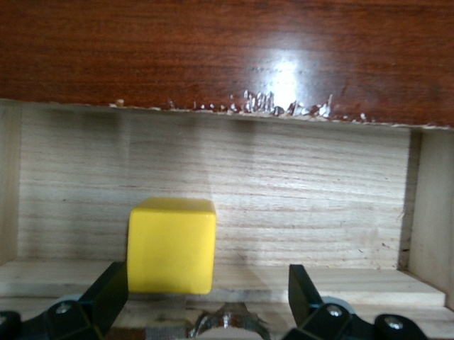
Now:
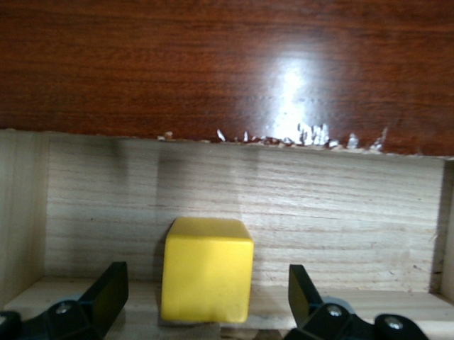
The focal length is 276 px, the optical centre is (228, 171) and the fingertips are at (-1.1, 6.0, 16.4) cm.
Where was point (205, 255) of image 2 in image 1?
[168, 228]
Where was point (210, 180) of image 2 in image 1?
[180, 161]
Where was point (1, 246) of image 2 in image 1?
out of view
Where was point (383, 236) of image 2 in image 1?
[352, 215]
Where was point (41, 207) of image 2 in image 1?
[13, 188]
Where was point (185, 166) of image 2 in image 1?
[155, 147]
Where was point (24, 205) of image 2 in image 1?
out of view
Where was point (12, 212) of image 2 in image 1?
out of view
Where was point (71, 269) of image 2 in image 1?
[44, 250]
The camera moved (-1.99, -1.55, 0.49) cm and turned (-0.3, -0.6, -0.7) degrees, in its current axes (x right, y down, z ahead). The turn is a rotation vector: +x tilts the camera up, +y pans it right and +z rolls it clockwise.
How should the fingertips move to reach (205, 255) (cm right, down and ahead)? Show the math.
Same point in image 1: (168, 228)
Lens distortion: small
With the camera's turn undone = (168, 228) rotated by (0.3, 0.6, 0.7) degrees = (170, 226)
Parallax in x = 170 - 205 = -35 px
Pixels from centre = 170 - 228 = -58 px
Depth = (focal length × move right - pixels from centre × move ahead) / parallax = (276 × (-1.99) - (-58) × 0.49) / (-35) = (-549.24 - (-28.42)) / (-35) = -520.82 / (-35) = 14.9 cm
Right of the camera = (x - centre x) × depth / focal length = (205 - 228) × 14.9 / 276 = -1.2 cm
Down from the camera = (y - centre y) × depth / focal length = (255 - 171) × 14.9 / 276 = 4.5 cm
Offset = (right, down, depth) - fingertips = (-1.2, 4.5, 14.9) - (-1.1, 6.0, 16.4) = (-0.1, -1.5, -1.5) cm
Between the fingers? maybe
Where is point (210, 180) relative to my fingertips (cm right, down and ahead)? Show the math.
Same point in image 1: (180, 161)
Lens distortion: small
With the camera's turn undone = (180, 161) rotated by (0.3, 0.6, 0.7) degrees = (183, 159)
Parallax in x = 183 - 210 = -27 px
Pixels from centre = 183 - 228 = -45 px
Depth = (focal length × move right - pixels from centre × move ahead) / parallax = (276 × (-1.99) - (-45) × 0.49) / (-27) = (-549.24 - (-22.05)) / (-27) = -527.19 / (-27) = 19.5 cm
Right of the camera = (x - centre x) × depth / focal length = (210 - 228) × 19.5 / 276 = -1.3 cm
Down from the camera = (y - centre y) × depth / focal length = (180 - 171) × 19.5 / 276 = 0.6 cm
Offset = (right, down, depth) - fingertips = (-1.3, 0.6, 19.5) - (-1.1, 6.0, 16.4) = (-0.2, -5.4, 3.1) cm
Between the fingers? no
